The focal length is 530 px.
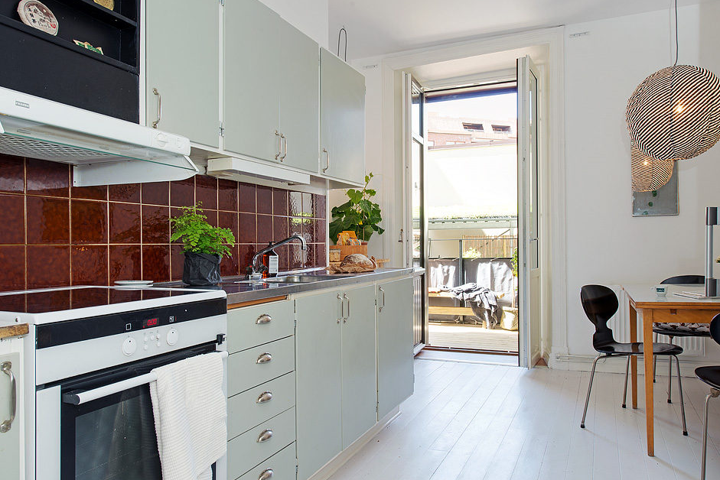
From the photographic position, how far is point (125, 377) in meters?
1.39

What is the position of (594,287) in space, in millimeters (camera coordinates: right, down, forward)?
(1558, 314, 3531)

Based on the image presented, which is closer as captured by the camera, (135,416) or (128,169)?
(135,416)

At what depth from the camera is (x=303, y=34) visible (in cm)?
286

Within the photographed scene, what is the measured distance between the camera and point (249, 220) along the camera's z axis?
9.49 feet

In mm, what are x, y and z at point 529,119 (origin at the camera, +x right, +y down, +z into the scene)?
(1450, -1031, 4579)

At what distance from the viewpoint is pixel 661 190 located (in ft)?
14.2

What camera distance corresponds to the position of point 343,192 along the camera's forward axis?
5.30m

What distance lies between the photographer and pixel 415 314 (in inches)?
210

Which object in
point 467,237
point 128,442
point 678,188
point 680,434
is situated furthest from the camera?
point 467,237

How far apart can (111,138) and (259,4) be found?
1.27m

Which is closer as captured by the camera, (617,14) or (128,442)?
(128,442)

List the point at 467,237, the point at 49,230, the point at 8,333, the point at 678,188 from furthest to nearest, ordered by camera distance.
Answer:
1. the point at 467,237
2. the point at 678,188
3. the point at 49,230
4. the point at 8,333

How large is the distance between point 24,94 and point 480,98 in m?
5.09

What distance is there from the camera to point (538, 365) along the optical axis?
477 cm

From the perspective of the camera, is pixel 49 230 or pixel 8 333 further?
pixel 49 230

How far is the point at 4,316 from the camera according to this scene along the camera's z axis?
1203 mm

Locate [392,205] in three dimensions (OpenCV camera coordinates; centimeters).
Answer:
(31, -33, 514)

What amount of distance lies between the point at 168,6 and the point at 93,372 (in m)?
1.38

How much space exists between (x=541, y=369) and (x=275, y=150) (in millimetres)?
3241

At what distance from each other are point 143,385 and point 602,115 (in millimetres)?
4302

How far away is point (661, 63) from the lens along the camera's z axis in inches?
172

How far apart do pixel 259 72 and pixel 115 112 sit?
843mm
